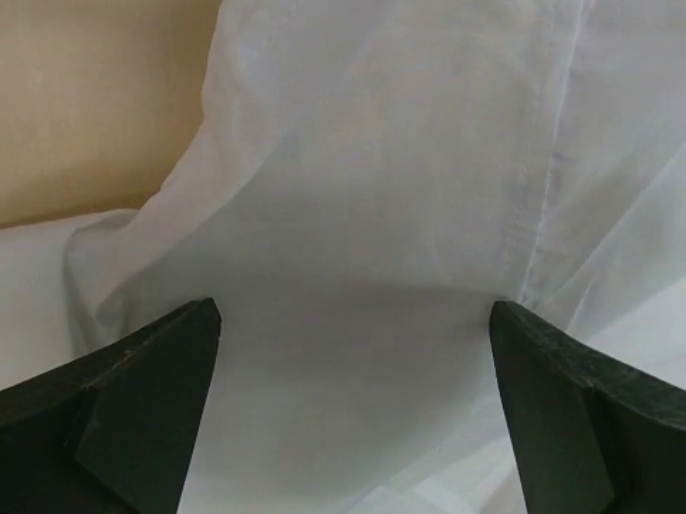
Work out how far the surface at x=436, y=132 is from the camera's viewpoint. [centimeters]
14.1cm
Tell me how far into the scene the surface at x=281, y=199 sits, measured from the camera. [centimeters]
14.0cm
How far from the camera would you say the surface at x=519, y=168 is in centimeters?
14.4cm
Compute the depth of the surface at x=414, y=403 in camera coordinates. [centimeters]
17.0cm
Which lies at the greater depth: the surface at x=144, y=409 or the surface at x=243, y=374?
the surface at x=243, y=374
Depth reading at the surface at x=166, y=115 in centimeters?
14.1cm
